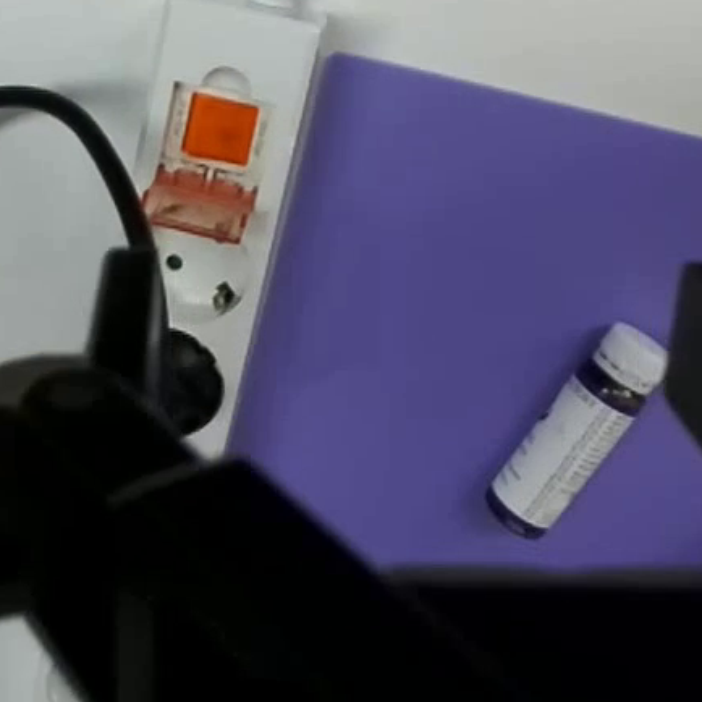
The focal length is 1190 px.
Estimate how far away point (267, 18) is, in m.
0.358
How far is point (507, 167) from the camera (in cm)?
39.9
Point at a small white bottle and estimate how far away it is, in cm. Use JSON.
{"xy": [591, 413], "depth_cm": 39.2}
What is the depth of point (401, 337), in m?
0.418
